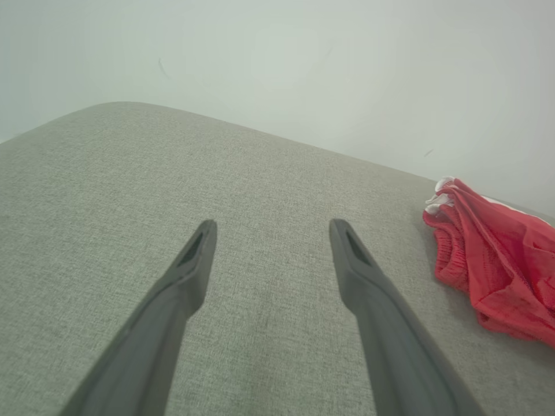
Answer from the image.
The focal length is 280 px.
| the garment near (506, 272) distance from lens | 0.202 metres |
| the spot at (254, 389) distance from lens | 0.153 metres |
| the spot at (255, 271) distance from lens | 0.209 metres |
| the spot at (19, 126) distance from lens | 0.675 metres |
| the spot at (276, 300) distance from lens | 0.195 metres |
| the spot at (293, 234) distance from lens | 0.249 metres |
